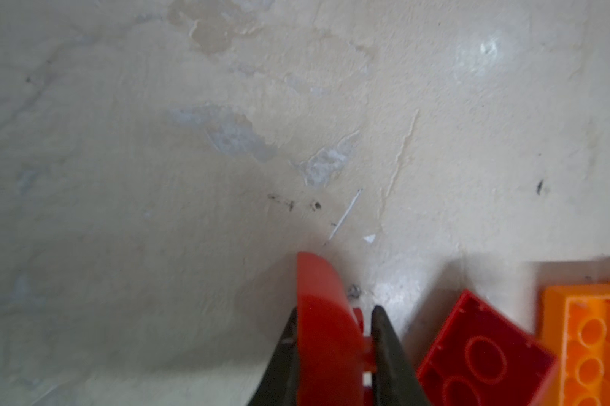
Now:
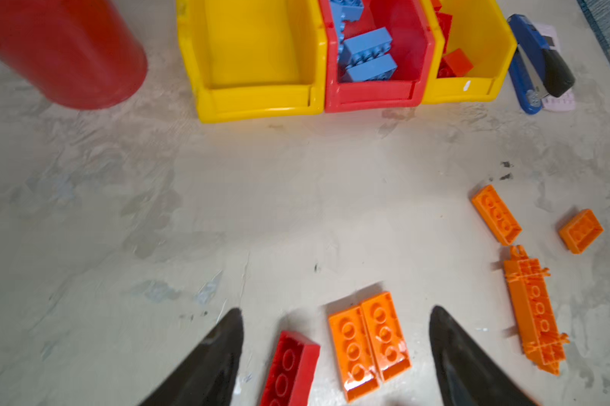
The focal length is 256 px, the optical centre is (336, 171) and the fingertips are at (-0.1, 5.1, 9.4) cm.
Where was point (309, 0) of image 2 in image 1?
out of view
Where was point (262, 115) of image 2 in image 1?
out of view
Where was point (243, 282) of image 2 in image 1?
[397, 170]
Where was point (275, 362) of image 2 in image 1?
[445, 343]
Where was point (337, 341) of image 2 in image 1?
[562, 341]
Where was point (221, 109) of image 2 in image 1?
out of view
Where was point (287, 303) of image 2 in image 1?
[471, 237]
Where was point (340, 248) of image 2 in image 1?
[597, 164]
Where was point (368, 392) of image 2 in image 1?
out of view
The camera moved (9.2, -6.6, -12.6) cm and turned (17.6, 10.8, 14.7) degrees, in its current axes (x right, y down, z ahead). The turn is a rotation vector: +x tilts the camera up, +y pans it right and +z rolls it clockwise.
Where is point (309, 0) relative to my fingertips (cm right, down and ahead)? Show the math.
Match in image 1: out of view, so can't triangulate
Estimated depth ≈ 24.3 cm
Right of the camera ≈ -2.5 cm
Down from the camera ≈ -15.2 cm
From the fingertips = (right, down, depth) − fingertips = (-2.5, -15.2, 24.3) − (-0.1, 5.1, 9.4) = (-2.4, -20.3, 14.9) cm
Between the fingers? no
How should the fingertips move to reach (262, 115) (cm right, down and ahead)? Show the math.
Match in image 1: out of view, so can't triangulate
Estimated depth ≈ 25.2 cm
Right of the camera ≈ -7.2 cm
Down from the camera ≈ -5.1 cm
From the fingertips = (right, down, depth) − fingertips = (-7.2, -5.1, 25.2) − (-0.1, 5.1, 9.4) = (-7.1, -10.2, 15.8) cm
Between the fingers? no
